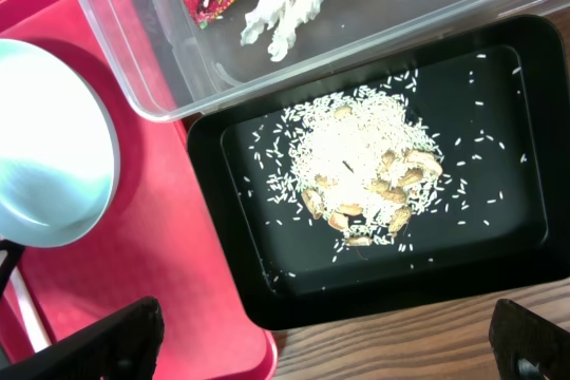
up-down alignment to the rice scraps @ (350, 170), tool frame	down: 0.03 m
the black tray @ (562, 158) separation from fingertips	0.23 m
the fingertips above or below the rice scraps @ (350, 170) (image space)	below
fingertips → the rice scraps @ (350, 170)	0.19 m
